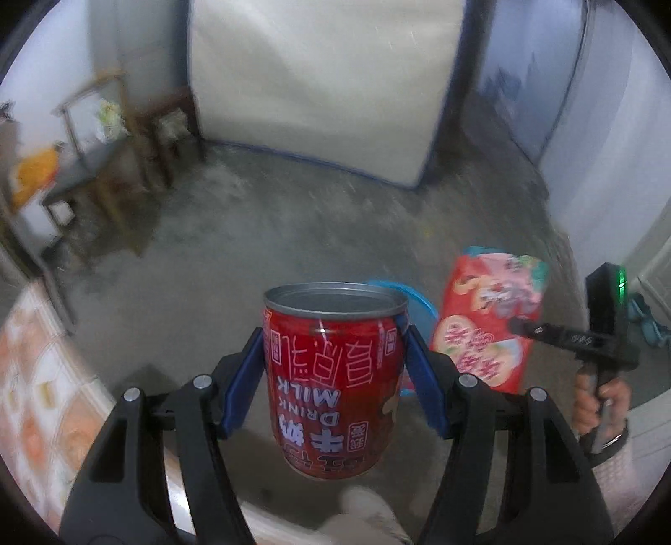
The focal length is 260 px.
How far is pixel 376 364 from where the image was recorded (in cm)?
8.7

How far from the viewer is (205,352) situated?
64.6cm

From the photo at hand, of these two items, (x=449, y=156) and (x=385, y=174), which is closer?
(x=385, y=174)

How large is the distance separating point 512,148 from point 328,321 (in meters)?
2.702

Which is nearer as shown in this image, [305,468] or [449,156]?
[305,468]

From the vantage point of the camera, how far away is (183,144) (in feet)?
4.371

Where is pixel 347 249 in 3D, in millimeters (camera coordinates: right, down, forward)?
(40, -64, 903)

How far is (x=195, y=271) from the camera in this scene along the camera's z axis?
0.806 meters

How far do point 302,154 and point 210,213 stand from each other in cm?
55.9

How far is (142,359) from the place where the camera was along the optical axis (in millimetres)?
598

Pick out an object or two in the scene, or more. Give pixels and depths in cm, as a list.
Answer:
- large white panel (318, 84): 92.1 cm
- red milk drink can (335, 377): 8.4 cm

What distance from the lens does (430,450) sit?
1.687 feet

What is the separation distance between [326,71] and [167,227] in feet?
3.125

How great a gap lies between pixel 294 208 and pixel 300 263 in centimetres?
28.2

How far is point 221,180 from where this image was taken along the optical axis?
112.4 centimetres

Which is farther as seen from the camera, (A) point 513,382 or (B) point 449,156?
(B) point 449,156

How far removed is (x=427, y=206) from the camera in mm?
1094

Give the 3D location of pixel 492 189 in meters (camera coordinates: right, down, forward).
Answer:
(0.919, -0.462, 1.272)
